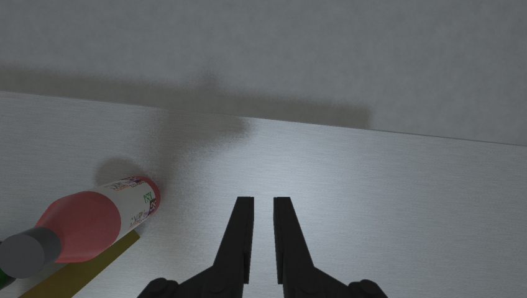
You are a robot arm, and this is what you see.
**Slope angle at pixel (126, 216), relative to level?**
90 degrees

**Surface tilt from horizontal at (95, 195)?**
90 degrees

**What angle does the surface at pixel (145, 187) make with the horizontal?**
90 degrees

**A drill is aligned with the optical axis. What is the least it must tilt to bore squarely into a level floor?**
4 degrees

